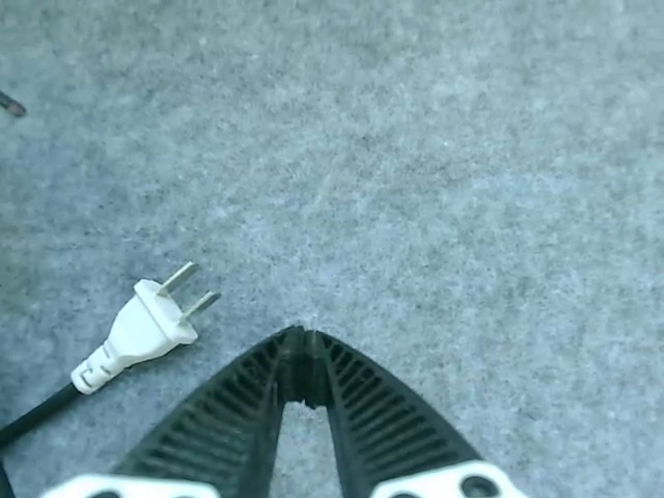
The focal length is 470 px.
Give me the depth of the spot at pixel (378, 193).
approx. 6 inches
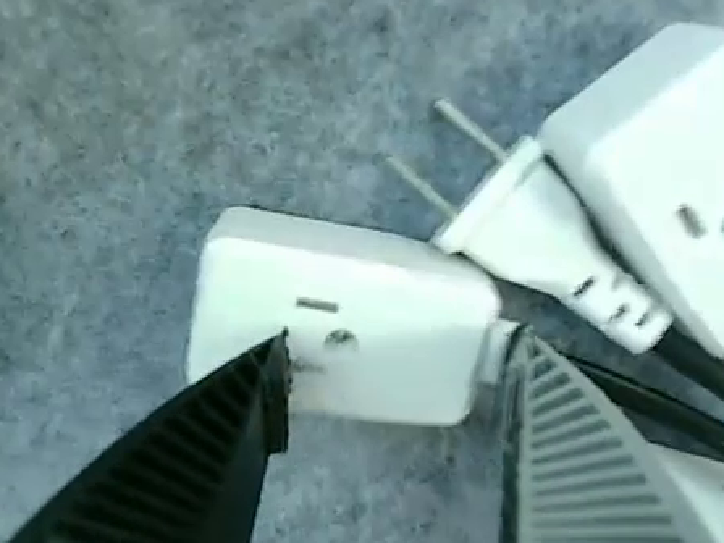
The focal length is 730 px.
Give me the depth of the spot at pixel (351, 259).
approx. 5 inches
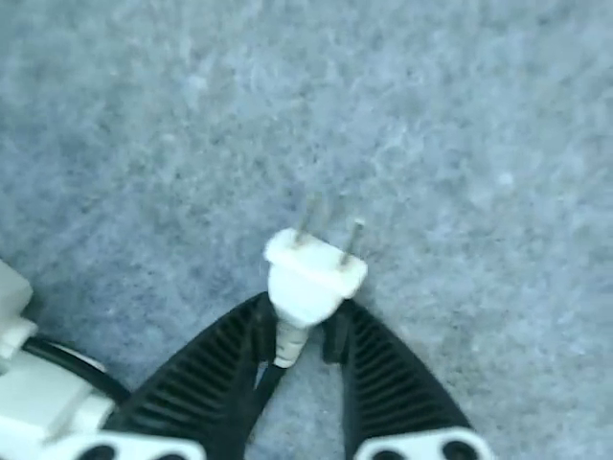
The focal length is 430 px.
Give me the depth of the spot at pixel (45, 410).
approx. 4 inches
